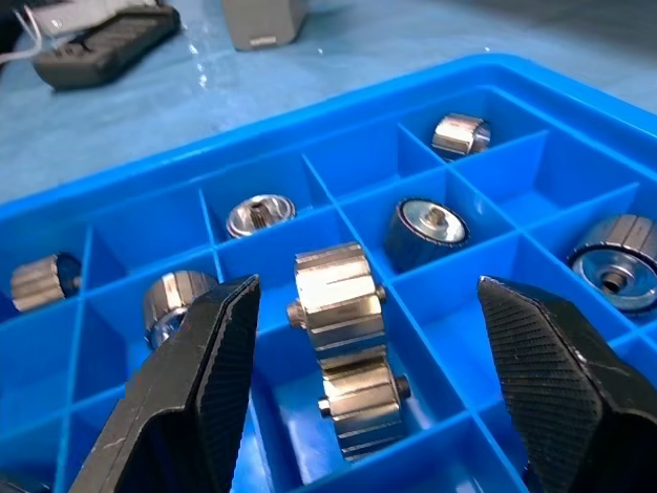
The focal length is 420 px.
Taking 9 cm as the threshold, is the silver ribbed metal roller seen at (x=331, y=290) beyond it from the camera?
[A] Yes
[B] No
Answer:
A
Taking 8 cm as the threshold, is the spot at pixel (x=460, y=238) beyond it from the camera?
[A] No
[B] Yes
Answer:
B
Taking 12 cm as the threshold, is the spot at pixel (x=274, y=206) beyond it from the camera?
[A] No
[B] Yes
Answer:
B
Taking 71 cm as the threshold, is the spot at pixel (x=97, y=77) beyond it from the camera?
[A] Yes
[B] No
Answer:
B
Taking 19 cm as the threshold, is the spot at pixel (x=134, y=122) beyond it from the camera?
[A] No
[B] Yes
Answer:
B
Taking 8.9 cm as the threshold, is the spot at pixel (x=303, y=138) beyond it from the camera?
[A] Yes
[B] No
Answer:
A
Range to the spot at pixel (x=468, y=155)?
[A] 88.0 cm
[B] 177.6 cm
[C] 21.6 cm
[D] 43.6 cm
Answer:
C
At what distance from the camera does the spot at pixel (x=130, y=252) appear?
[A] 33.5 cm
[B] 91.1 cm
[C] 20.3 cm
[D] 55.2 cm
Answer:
C
